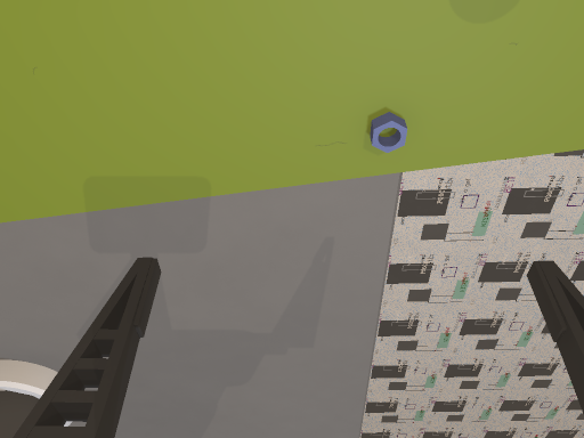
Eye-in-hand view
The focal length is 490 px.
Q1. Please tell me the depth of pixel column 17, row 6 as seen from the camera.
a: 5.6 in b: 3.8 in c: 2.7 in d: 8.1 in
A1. d: 8.1 in

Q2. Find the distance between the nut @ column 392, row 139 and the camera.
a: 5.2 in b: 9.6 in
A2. b: 9.6 in

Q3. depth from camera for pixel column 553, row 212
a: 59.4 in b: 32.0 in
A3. a: 59.4 in

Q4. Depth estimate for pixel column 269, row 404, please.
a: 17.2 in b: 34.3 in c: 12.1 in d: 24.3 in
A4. a: 17.2 in

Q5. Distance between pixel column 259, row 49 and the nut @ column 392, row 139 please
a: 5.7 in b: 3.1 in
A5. b: 3.1 in

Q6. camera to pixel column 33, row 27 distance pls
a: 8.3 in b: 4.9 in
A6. a: 8.3 in

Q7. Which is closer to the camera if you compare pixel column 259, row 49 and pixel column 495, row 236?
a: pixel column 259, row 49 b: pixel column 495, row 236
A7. a: pixel column 259, row 49

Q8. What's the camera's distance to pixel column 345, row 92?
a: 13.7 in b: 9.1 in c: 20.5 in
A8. b: 9.1 in

